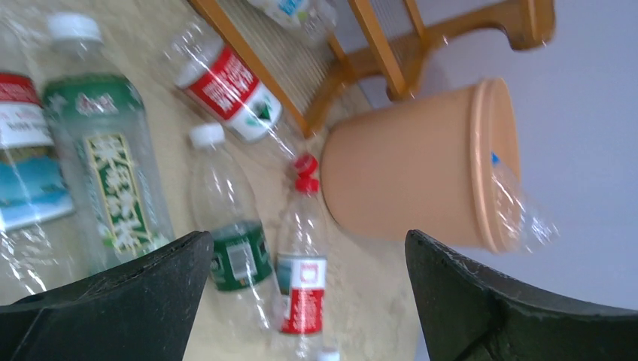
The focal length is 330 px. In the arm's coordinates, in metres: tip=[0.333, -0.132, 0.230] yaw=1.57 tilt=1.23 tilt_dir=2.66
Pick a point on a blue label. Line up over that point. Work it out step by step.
Blue label: at (36, 201)
Spot straight below the gripper: (147, 232)
Offset right in the image ~ -0.066 m
Offset up in the image ~ 0.018 m
Image right, in the arm's axes = (cos(yaw), sin(yaw)) = (cos(1.57), sin(1.57)) = (0.001, 1.000)
Image up, in the arm's axes = (-sin(yaw), cos(yaw)) = (-1.000, 0.001)
Move = offset right * image right + offset up * image up = -0.066 * (0.001, 1.000) + 0.018 * (-1.000, 0.001) = (-0.018, -0.066) m
Goal = tip + move = (0.333, -0.132) + (-0.018, -0.066) = (0.315, -0.198) m
Length of the move = sqrt((-0.018)**2 + (-0.066)**2) = 0.068 m
Lined up already (within 0.02 m)? 0.068 >= 0.02, so no
